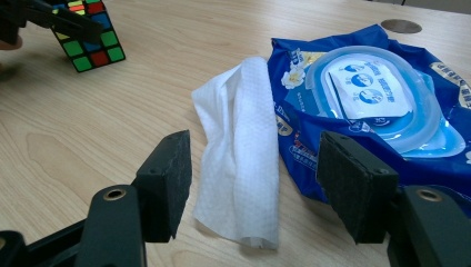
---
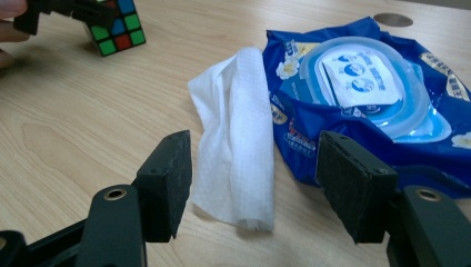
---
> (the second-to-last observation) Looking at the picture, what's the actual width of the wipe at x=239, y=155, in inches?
2.0 inches or so.
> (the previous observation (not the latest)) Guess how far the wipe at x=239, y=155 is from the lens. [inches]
Its depth is about 6.4 inches.
